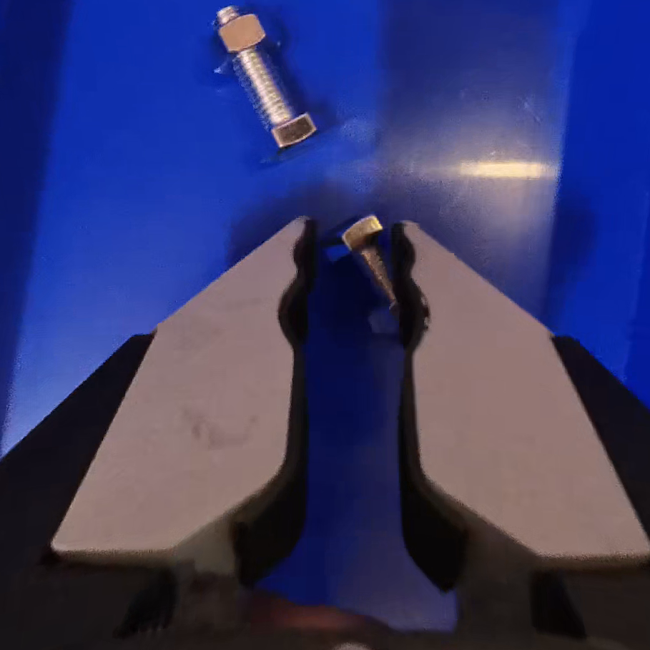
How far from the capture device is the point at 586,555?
6.4cm

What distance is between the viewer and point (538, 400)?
0.08m

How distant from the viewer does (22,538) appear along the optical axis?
0.07 metres

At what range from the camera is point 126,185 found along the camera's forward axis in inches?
5.92

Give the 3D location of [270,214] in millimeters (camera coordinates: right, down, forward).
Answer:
(-14, -31, 156)

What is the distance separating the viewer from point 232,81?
151 millimetres

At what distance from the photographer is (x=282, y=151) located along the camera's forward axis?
5.98 inches

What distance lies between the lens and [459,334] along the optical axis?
94 mm

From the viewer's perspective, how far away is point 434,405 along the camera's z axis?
0.08m

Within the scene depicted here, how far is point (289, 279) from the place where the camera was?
108mm
